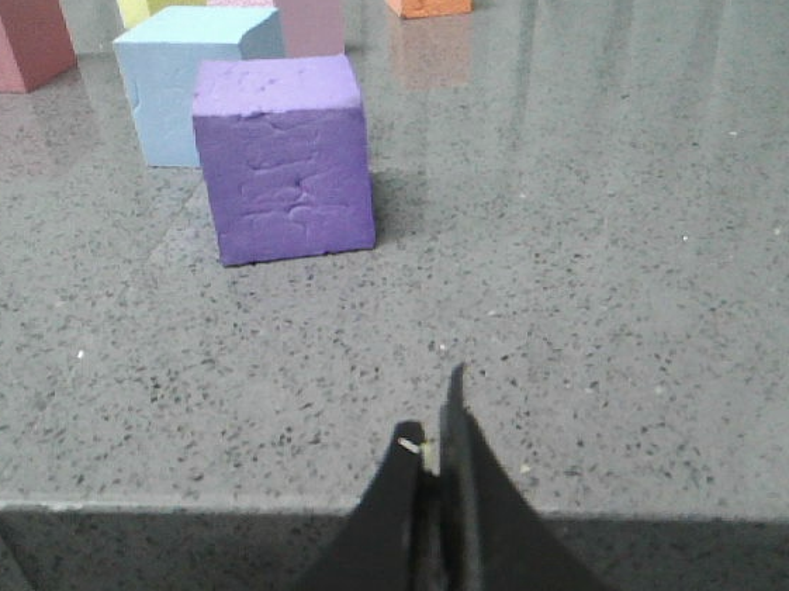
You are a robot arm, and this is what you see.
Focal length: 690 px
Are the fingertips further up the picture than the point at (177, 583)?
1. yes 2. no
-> 1.
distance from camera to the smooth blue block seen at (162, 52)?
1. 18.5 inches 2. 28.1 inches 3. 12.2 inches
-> 3.
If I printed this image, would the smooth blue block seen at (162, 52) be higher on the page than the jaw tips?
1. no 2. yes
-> 2.
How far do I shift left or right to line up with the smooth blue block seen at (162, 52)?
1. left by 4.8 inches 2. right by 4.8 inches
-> 1.
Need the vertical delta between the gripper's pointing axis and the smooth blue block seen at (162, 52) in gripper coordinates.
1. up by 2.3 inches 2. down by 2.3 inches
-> 1.
